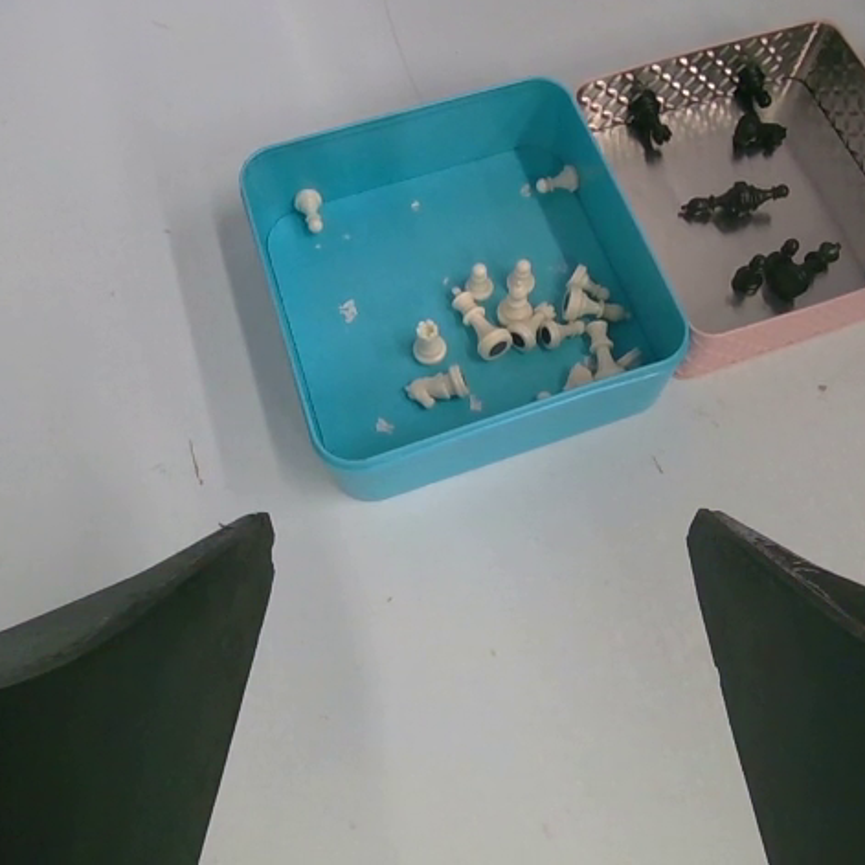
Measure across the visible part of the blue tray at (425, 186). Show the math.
True size ≈ 19.4 cm
Edge pixels: (414, 108), (520, 450)
Size in pixels = √((520 - 414)² + (450 - 108)²) = 358 px
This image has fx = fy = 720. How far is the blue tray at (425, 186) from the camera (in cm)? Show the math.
Depth = focal length · true size / size in pixels = 720 · 19.4 / 358 = 39.0 cm
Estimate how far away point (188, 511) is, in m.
0.362
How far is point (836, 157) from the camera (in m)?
0.439
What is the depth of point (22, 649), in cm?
7.9
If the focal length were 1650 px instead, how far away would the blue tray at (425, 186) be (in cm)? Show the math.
Depth = focal length · true size / size in pixels = 1650 · 19.4 / 358 = 89.4 cm
